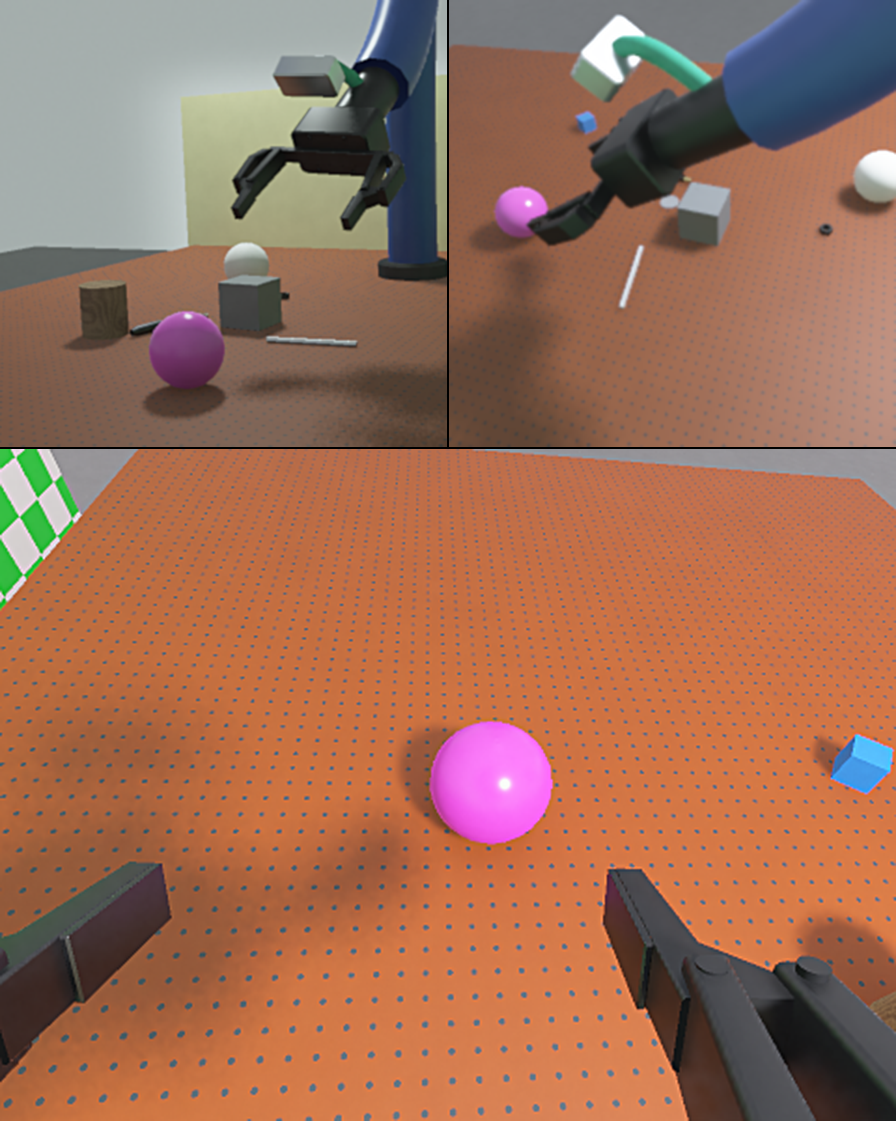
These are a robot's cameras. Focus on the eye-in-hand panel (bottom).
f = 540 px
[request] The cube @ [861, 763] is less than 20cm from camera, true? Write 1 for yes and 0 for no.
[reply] 0
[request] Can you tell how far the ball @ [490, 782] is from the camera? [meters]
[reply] 0.225m.
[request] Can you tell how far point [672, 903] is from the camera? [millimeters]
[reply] 249mm.
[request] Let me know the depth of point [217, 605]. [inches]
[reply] 14.9in.
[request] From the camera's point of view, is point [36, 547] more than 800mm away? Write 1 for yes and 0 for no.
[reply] 0
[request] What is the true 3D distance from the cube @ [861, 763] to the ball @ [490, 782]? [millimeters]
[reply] 221mm.
